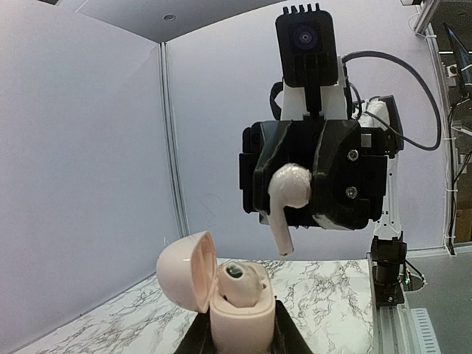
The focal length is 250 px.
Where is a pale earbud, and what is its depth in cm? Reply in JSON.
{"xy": [240, 285], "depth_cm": 6.8}
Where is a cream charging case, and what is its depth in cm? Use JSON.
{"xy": [189, 272], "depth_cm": 6.8}
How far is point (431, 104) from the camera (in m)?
0.587
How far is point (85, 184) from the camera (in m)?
0.644
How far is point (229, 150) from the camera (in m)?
0.915
